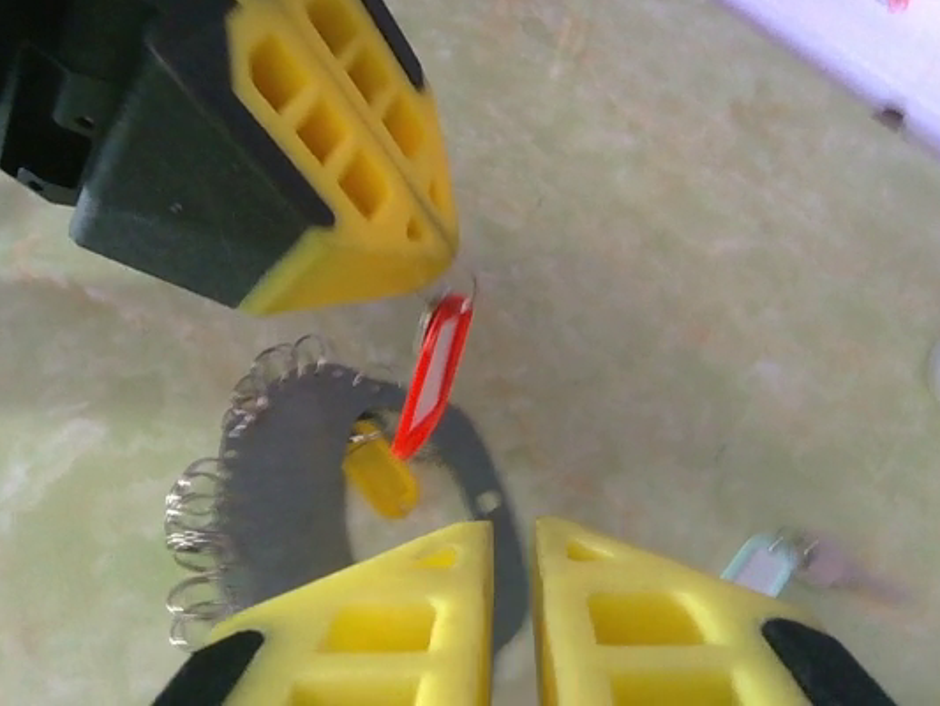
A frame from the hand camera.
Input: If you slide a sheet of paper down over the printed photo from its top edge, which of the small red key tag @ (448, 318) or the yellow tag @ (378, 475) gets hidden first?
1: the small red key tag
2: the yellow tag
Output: 1
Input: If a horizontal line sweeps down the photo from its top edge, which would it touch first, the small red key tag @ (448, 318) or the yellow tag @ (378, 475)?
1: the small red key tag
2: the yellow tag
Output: 1
